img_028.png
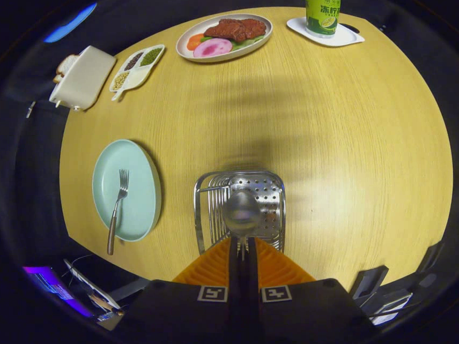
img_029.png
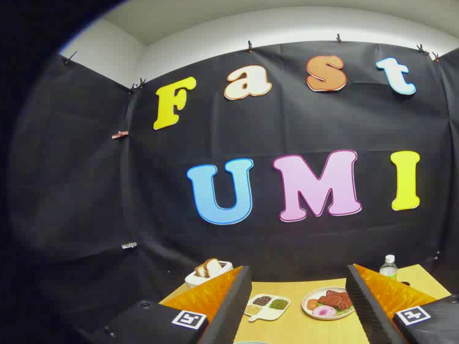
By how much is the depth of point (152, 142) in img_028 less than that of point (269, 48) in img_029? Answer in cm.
58.9cm.

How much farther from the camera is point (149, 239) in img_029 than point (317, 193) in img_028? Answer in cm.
88.3cm.

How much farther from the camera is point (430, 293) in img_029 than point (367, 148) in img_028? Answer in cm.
8.6cm.

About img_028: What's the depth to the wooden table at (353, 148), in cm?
19.4cm.

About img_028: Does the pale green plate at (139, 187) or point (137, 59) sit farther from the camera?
Point (137, 59).

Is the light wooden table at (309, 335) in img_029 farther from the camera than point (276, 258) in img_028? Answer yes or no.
Yes.

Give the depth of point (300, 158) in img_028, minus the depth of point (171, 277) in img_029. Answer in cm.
-85.1cm.

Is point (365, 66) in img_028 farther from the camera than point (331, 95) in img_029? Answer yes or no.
No.

